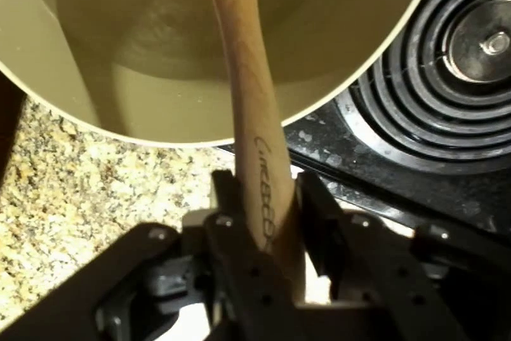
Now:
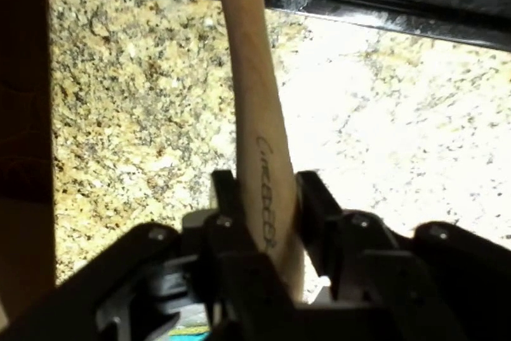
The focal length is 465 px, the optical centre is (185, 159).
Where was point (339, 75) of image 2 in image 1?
hidden
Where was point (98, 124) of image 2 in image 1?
[44, 209]
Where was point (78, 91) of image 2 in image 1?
[32, 175]
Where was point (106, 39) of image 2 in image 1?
[72, 136]
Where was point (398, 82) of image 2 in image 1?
hidden
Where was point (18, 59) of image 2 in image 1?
out of view
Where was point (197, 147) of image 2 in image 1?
hidden
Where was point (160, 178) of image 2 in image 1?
hidden
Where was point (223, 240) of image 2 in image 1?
on the gripper
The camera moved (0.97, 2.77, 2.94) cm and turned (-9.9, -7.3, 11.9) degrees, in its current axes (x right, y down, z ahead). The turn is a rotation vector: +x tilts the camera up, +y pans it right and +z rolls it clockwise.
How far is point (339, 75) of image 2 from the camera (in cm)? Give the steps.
Match in image 1: hidden, so can't triangulate
Depth by eye ~ 44.5 cm
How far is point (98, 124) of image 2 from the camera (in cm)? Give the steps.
Match in image 1: (44, 209)
Lens distortion: small
With the camera's turn undone = (44, 209) rotated by (9.9, 7.3, -11.9) degrees = (112, 150)
Shift in y = 150 - 124 = 26 px
Pixels from centre = 150 - 159 = -9 px
Depth = (focal length * move down - pixels from centre * move ahead) / shift = (465 * 2.77 - (-9) * 2.94) / 26 = (1288.05 - (-26.46)) / 26 = 1314.51 / 26 = 50.6 cm
